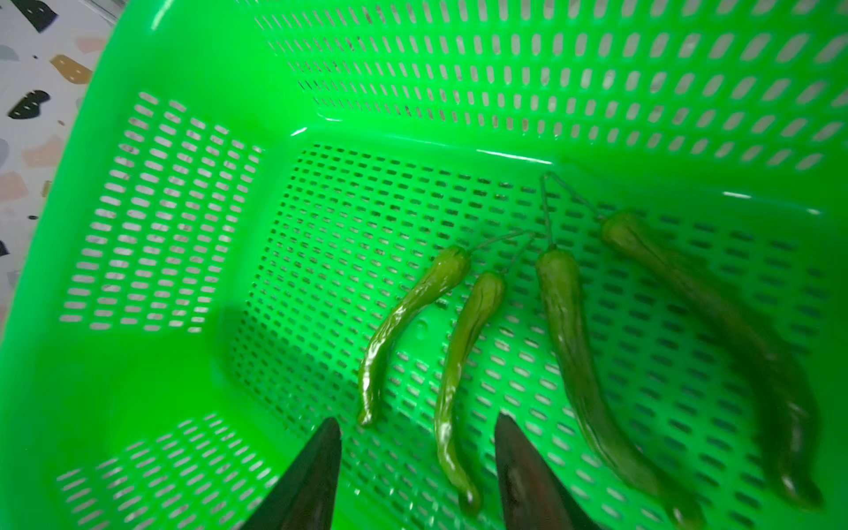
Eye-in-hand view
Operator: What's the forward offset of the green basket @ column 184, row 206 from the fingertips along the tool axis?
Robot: 12.3 cm
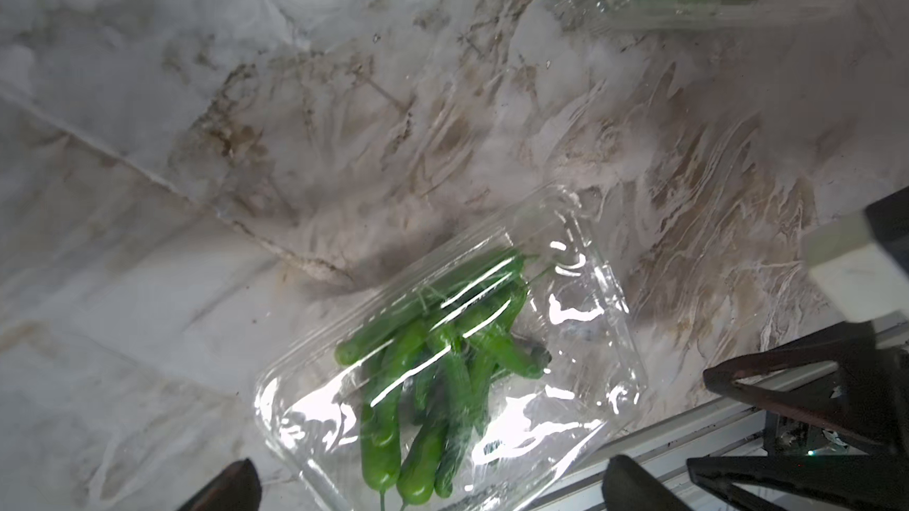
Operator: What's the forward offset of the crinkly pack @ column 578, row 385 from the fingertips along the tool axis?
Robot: 14.2 cm
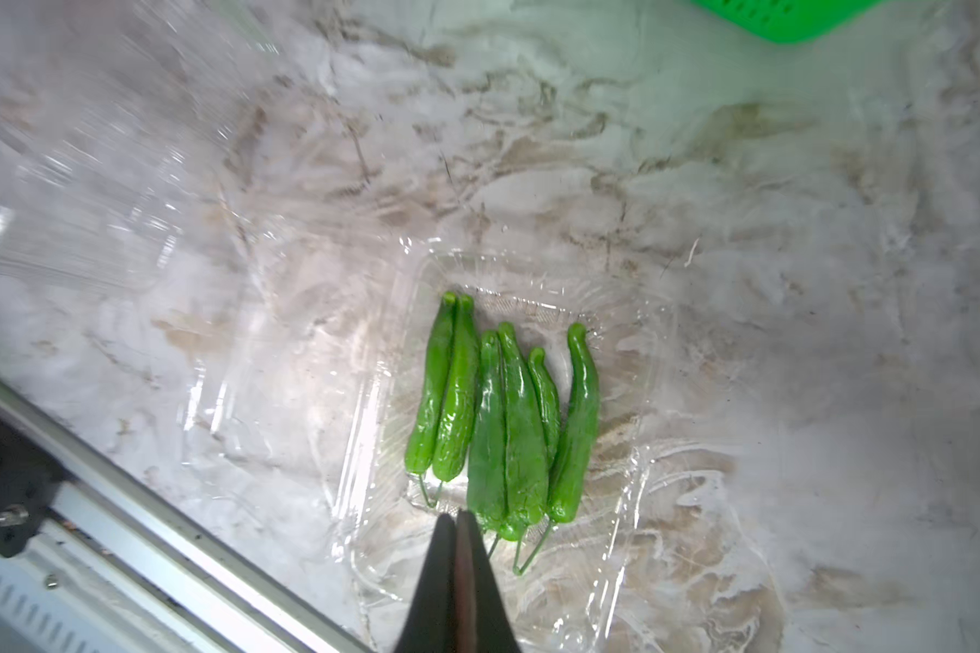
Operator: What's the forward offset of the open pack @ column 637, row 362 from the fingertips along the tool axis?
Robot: 12.7 cm
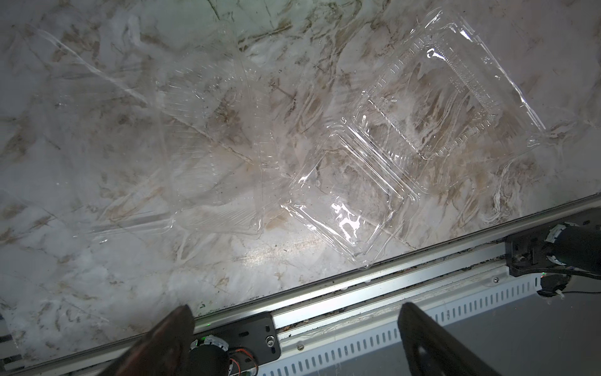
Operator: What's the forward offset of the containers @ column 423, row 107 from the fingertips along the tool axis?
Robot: 27.1 cm
